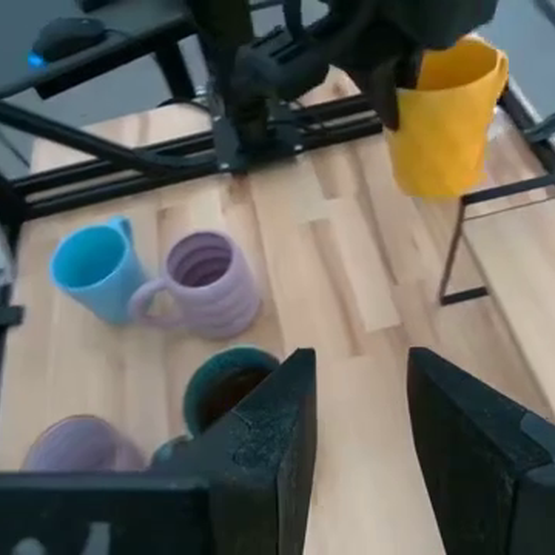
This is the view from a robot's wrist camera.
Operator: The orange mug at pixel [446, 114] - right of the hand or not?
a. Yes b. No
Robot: a
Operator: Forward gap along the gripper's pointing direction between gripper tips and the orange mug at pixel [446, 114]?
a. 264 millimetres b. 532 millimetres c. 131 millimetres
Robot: a
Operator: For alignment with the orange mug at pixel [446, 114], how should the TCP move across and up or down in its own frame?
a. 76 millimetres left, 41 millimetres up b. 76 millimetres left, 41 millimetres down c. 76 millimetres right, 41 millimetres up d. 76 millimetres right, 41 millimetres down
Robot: c
